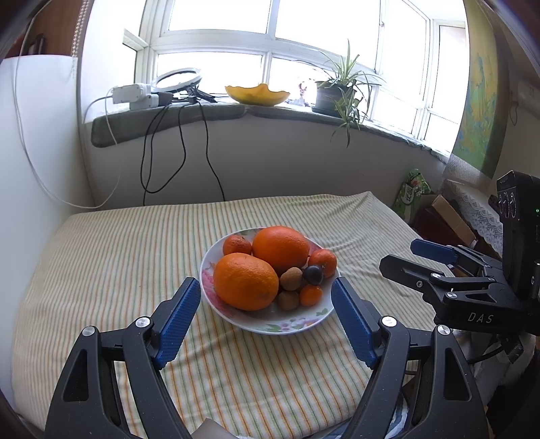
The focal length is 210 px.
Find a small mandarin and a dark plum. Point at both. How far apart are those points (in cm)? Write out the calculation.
Small mandarin: pixel (310, 294), depth ≈ 22.2 cm
Dark plum: pixel (313, 275), depth ≈ 22.1 cm
Gap across the image ≈ 2.3 cm
Depth gap = 22.2 − 22.1 = 0.1 cm
Total distance = √(gap across the image² + depth gap²) = √(2.3² + 0.1²) = 2.3 cm
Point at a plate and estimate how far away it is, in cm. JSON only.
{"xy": [290, 324], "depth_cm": 19.8}
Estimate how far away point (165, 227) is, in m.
0.338
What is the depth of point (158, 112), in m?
0.397
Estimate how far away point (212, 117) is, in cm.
44.5
